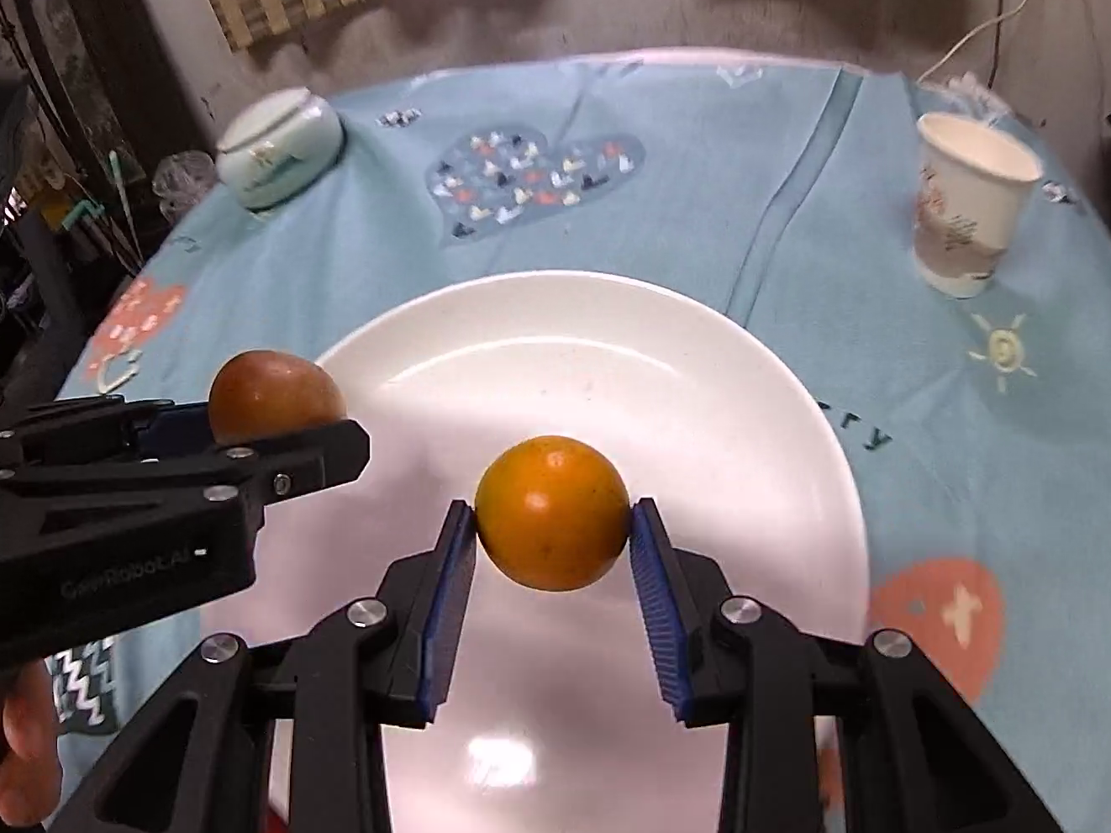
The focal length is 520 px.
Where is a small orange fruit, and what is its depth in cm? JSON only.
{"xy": [551, 503], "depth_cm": 11.1}
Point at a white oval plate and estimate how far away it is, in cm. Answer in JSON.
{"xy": [555, 788], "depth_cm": 13.5}
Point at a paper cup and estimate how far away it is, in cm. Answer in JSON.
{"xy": [957, 230], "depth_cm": 19.1}
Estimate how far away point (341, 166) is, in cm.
44.1
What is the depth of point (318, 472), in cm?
12.4
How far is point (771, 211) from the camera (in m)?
0.277
